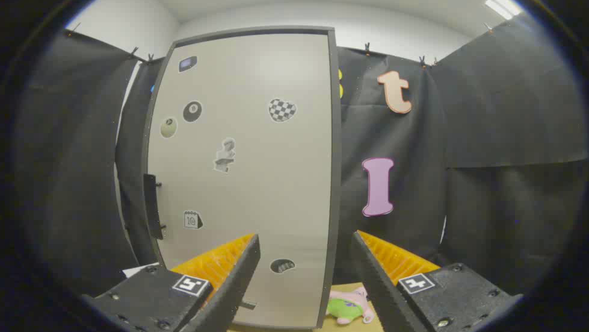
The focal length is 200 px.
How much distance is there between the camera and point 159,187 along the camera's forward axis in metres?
0.365

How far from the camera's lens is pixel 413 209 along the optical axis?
867 mm

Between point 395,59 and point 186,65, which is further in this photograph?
point 395,59

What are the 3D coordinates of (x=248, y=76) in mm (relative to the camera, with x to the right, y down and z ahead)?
(-98, -215, 370)

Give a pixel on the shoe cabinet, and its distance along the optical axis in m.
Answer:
[251,175], 0.369 m

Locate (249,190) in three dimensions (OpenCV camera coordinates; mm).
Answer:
(-86, 54, 369)

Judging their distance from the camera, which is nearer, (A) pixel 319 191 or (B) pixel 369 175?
(A) pixel 319 191

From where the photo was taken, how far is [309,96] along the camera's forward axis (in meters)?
0.371

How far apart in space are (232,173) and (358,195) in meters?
0.773

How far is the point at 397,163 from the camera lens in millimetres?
939

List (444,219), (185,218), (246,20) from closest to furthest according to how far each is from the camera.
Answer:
(185,218) → (444,219) → (246,20)

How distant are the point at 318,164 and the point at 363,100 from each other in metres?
0.783

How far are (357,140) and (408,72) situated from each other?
1.940 feet

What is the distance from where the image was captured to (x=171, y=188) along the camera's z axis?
365 millimetres

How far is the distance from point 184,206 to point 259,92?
1.033ft

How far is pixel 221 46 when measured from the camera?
37.2 centimetres

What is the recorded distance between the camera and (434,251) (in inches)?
29.07

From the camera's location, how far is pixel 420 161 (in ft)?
2.780
